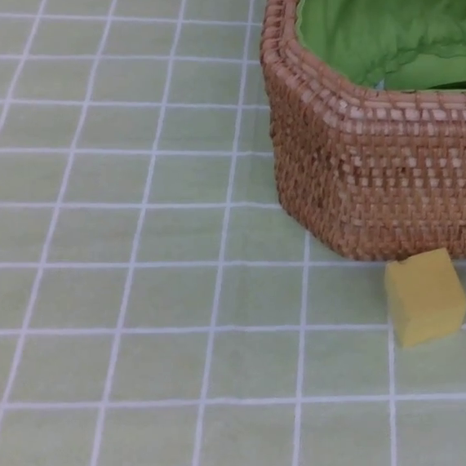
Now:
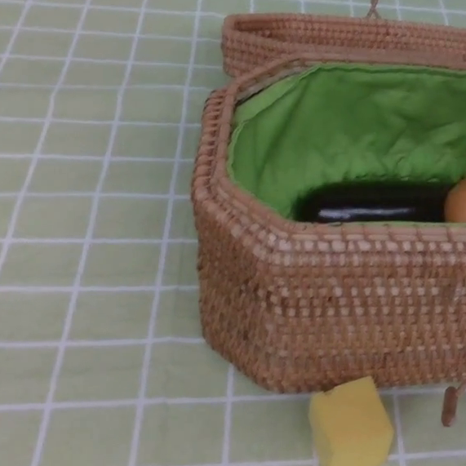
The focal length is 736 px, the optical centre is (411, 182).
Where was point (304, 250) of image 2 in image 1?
[376, 118]
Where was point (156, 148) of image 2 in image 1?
[227, 11]
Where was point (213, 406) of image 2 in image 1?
[290, 270]
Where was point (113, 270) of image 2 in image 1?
[189, 135]
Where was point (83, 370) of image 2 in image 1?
[164, 232]
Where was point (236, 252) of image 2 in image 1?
[307, 119]
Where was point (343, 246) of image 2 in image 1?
[417, 115]
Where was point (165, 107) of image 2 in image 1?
out of view
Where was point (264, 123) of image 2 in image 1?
out of view
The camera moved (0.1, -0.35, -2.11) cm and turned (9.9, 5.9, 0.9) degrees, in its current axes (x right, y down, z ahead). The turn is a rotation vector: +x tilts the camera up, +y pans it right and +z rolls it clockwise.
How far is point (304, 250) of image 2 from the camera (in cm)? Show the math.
Same point in image 1: (376, 118)
Lens distortion: small
Corrected for the turn = (376, 118) rotated by (-9.9, -5.9, -0.9) degrees = (299, 247)
Parallax in x = 299 - 304 = -5 px, too small to triangulate
Estimated depth ≈ 35.0 cm
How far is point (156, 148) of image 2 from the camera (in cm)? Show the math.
Same point in image 1: (227, 11)
Lens distortion: small
Corrected for the turn = (227, 11) rotated by (-9.9, -5.9, -0.9) degrees = (148, 141)
Parallax in x = 148 - 156 = -8 px, too small to triangulate
Estimated depth ≈ 56.4 cm
